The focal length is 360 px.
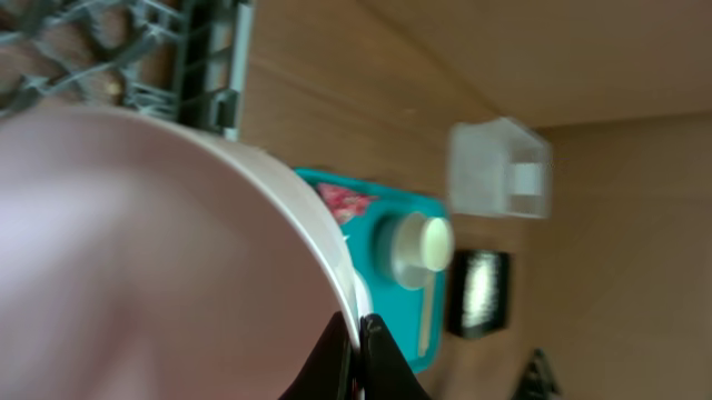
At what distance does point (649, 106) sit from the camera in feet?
2.74

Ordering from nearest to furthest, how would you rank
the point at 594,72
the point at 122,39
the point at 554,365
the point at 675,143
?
the point at 122,39, the point at 594,72, the point at 675,143, the point at 554,365

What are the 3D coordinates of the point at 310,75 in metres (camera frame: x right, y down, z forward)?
(-0.058, -0.159, 0.454)

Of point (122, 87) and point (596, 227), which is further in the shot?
point (596, 227)

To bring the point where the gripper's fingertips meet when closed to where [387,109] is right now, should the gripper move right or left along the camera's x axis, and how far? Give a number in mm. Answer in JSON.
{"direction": "right", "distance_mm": 50}

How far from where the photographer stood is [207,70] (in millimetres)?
290

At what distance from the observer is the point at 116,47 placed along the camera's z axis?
283mm

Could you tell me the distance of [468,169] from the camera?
0.77 meters

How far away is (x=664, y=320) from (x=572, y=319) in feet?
0.68

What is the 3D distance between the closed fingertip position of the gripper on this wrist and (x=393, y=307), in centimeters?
52.5

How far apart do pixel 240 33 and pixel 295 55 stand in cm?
17.6

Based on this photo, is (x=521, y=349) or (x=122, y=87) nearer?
(x=122, y=87)

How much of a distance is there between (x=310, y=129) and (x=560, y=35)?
43.2 centimetres

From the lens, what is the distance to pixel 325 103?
18.64 inches

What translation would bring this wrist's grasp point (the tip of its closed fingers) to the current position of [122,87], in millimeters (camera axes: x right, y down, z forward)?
(-188, -126, 194)

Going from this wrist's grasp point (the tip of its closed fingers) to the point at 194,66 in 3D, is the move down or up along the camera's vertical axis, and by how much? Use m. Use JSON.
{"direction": "up", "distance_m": 0.149}

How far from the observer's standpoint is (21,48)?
0.793 feet

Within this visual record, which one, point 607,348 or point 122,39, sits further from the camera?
point 607,348

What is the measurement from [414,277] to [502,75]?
1.568 ft

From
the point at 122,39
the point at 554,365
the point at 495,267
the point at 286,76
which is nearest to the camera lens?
the point at 122,39

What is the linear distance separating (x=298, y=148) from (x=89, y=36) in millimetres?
224

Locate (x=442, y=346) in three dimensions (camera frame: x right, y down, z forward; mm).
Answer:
(174, 296, 734)

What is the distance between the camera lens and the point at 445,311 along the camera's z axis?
2.424ft

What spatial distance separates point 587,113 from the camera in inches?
36.40

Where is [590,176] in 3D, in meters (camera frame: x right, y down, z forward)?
(0.675, -0.073, 1.038)

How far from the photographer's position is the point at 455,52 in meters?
0.66

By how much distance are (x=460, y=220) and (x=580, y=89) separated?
0.39m
